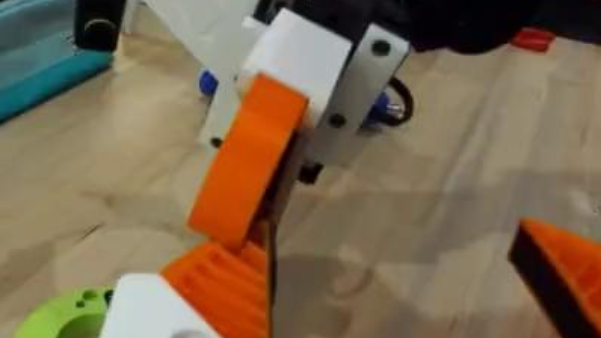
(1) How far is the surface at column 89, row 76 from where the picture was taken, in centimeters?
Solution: I'd estimate 65.7 centimeters.
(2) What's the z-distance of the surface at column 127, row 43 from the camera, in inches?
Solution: The surface at column 127, row 43 sits about 29.6 inches away.
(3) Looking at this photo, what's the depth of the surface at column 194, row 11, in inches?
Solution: Roughly 11.0 inches.
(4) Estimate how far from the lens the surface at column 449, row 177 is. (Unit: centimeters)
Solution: Roughly 54.2 centimeters.
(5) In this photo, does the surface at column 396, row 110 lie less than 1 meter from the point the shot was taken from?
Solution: yes
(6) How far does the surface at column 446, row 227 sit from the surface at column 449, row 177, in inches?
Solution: That's roughly 3.1 inches.
